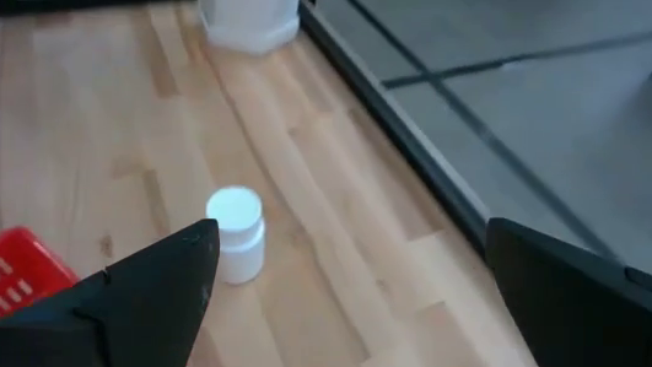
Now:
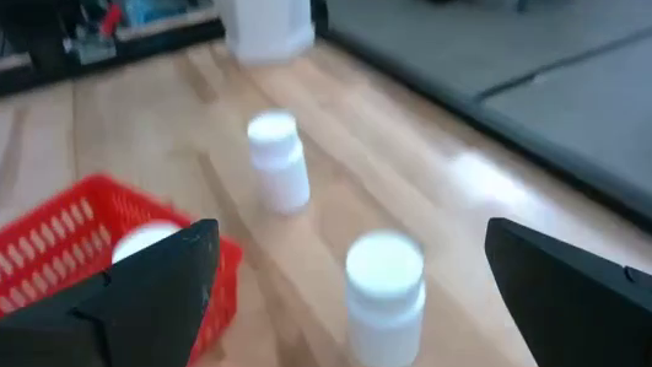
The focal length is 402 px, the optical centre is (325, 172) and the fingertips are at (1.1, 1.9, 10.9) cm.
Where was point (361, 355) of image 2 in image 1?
out of view
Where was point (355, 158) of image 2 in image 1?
[315, 216]
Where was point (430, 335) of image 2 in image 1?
out of view
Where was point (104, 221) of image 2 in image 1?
[25, 276]
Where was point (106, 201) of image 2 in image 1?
[27, 258]
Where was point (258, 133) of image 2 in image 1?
[223, 216]
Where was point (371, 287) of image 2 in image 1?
out of view
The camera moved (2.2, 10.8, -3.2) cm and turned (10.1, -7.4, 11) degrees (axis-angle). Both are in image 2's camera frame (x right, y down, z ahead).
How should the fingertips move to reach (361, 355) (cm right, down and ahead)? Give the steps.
In image 1: out of view, so can't triangulate
Estimated depth: about 21.4 cm
Right of the camera = (x - centre x) * depth / focal length = (361 - 325) * 21.4 / 402 = 1.9 cm
Down from the camera = (y - centre y) * depth / focal length = (355 - 172) * 21.4 / 402 = 9.7 cm
From the fingertips = (right, down, depth) - fingertips = (1.9, 9.7, 21.4) - (1.1, 1.9, 10.9) = (0.8, 7.8, 10.5) cm
If I closed now, would that point be between the fingertips? no
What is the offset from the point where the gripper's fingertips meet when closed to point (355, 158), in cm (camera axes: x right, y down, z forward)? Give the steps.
In image 1: (315, 216)
Lens distortion: small
Corrected for the turn = (315, 216) rotated by (-10.1, 7.4, -11) degrees = (383, 286)
Parallax in y = 286 - 158 = 128 px
Pixels from centre = 286 - 172 = 114 px
Depth = (focal length * move down - pixels from centre * move ahead) / parallax = (402 * 10.8 - 114 * (-3.2)) / 128 = (4341.6 - (-364.8)) / 128 = 4706.4 / 128 = 36.8 cm
Right of the camera = (x - centre x) * depth / focal length = (355 - 325) * 36.8 / 402 = 2.7 cm
Down from the camera = (y - centre y) * depth / focal length = (158 - 172) * 36.8 / 402 = -1.3 cm
From the fingertips = (right, down, depth) - fingertips = (2.7, -1.3, 36.8) - (1.1, 1.9, 10.9) = (1.6, -3.2, 25.9) cm
If I closed now, would that point be between the fingertips? no
